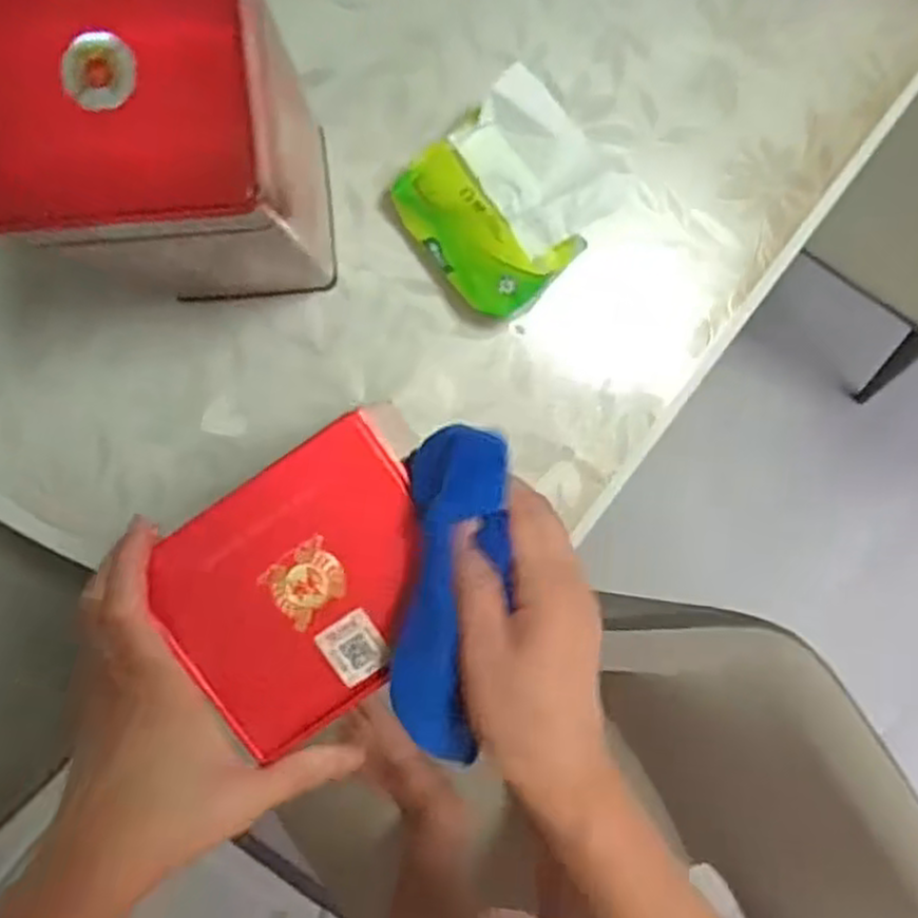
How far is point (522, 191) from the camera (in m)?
0.548
